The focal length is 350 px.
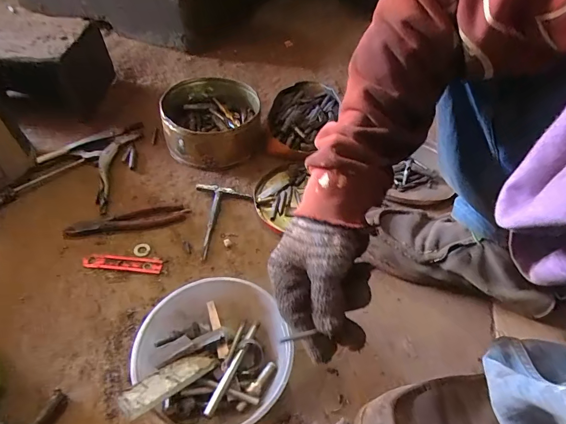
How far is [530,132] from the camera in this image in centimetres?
36.6

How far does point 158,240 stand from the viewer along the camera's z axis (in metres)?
0.54

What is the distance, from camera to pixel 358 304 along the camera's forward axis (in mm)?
348

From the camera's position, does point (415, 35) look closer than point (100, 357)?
Yes

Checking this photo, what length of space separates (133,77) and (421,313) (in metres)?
0.79

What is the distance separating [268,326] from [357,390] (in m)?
0.13

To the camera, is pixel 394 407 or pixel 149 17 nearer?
pixel 394 407

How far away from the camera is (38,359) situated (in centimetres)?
42.0

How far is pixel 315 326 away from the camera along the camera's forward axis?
1.104 feet

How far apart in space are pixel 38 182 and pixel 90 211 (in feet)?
0.35

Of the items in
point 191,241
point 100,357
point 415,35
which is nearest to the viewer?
point 415,35

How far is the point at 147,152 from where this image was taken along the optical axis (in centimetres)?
66.2

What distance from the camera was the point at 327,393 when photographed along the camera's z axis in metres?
0.42

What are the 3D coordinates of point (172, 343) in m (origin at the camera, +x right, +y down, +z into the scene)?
(-0.128, 0.153, 0.413)

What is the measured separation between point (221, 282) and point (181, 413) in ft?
0.48

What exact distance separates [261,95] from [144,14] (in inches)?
15.81

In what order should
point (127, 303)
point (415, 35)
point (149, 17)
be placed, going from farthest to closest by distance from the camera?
point (149, 17), point (127, 303), point (415, 35)

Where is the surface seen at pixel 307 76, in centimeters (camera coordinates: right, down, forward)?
(6.5, -35.5, 92.8)

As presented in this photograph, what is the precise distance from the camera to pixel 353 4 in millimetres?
1221

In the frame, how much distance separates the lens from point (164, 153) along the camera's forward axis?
0.66m

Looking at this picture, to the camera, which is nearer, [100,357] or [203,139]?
[100,357]

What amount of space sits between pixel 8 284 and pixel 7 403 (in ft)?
0.50

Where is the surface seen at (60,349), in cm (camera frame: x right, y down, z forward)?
(-27.0, 16.7, 43.0)
